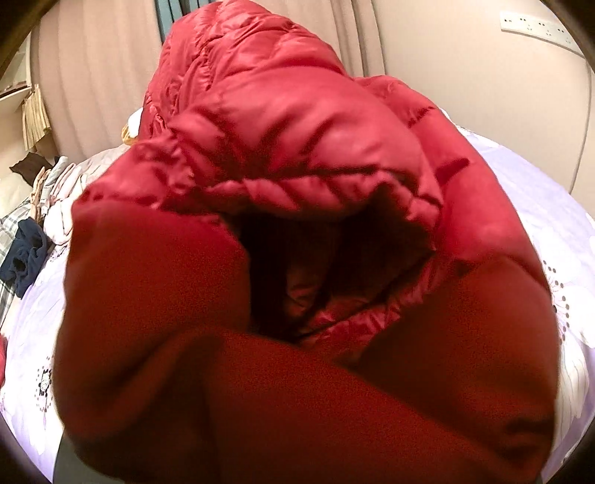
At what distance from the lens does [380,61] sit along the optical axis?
1003 mm

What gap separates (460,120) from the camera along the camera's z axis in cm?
72.4

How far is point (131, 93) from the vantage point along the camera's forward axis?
0.812 meters

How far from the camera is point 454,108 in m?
0.721

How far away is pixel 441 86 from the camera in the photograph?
72.1 cm

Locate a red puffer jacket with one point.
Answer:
(297, 148)

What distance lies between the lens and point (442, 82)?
2.306ft

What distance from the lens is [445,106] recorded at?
770 mm

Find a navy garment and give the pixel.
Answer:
(26, 256)
